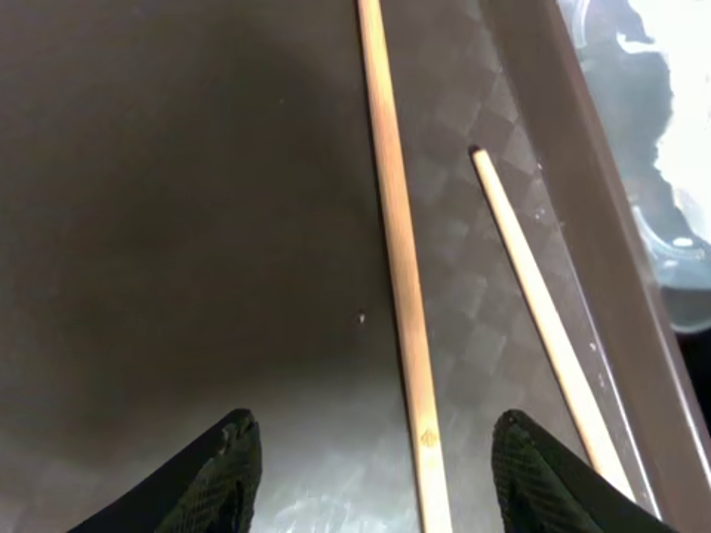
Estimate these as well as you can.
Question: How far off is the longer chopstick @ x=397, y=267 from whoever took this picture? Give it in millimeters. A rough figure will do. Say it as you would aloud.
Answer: one hundred thirty-six millimetres

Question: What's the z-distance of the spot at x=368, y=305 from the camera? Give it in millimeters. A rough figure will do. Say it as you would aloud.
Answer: one hundred thirty-five millimetres

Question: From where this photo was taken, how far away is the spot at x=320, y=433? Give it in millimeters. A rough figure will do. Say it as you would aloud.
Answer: one hundred twenty-nine millimetres

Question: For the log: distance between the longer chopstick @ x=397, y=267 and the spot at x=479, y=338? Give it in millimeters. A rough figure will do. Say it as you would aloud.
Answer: thirty-two millimetres

